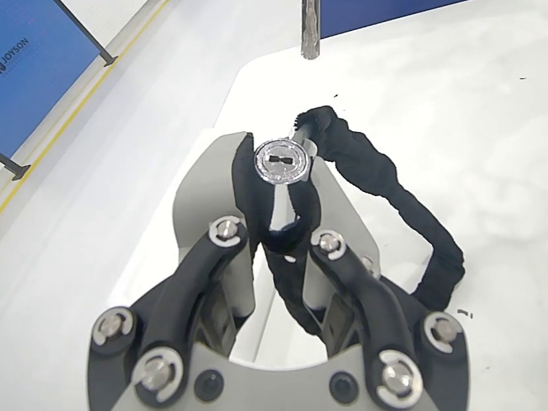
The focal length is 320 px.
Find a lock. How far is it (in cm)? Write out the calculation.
Position in the image: (280, 160)
Edges: (256, 166), (310, 158)
Apparent span = √((310 − 256)² + (166 − 158)²) = 55 px
True span ≈ 1.8 cm
Distance from the camera = focal length × true span / apparent span = 320 × 1.8 / 55 = 10.5 cm
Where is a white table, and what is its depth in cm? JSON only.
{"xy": [535, 126], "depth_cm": 34.5}
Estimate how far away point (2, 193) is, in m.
2.378
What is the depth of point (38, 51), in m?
2.642
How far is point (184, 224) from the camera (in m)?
0.090
